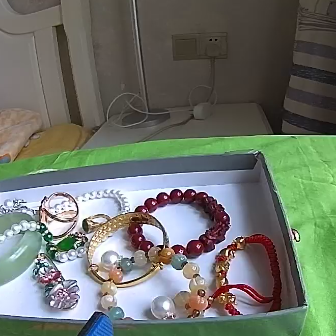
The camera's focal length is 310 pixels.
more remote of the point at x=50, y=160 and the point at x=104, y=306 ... The point at x=50, y=160.
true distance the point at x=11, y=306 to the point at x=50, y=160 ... 24.6 centimeters.
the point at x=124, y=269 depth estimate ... 19.6 centimeters.
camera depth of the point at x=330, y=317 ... 14.2 centimeters.
